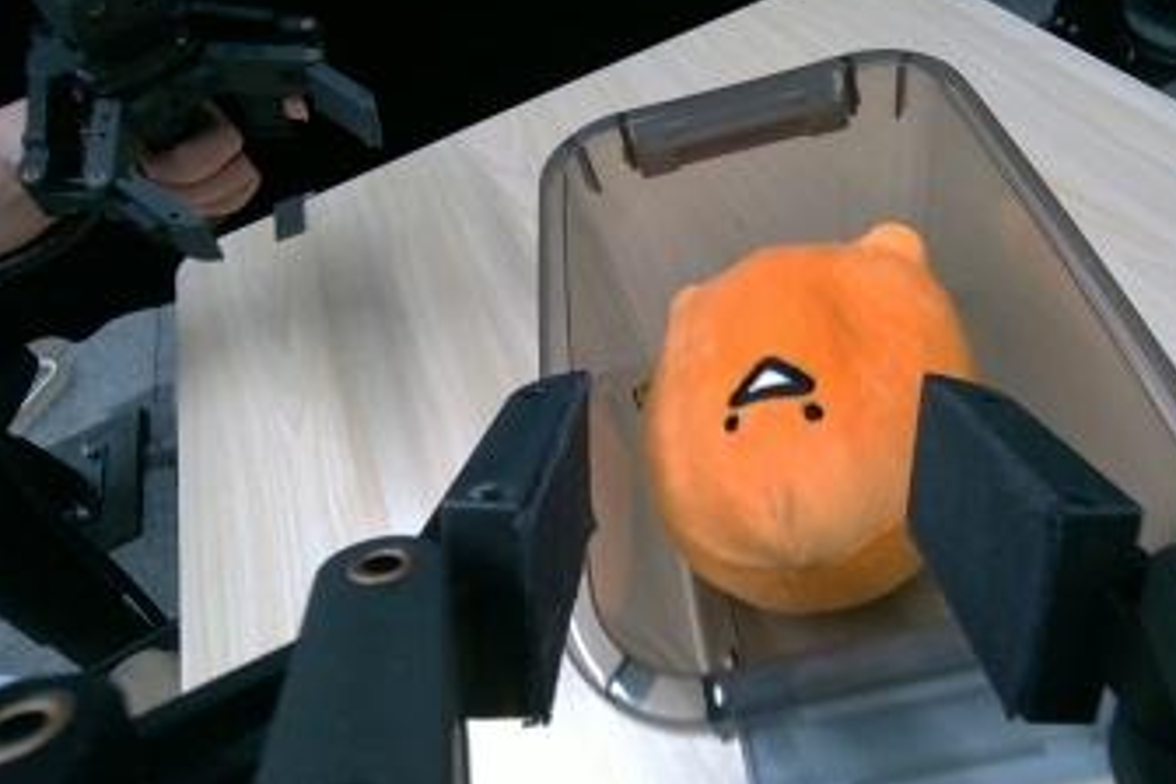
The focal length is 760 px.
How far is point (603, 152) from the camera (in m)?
0.311
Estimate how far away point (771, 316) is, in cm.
25.1
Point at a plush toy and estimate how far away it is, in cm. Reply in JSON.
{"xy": [810, 334], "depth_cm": 24.3}
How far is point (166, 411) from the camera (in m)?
1.447
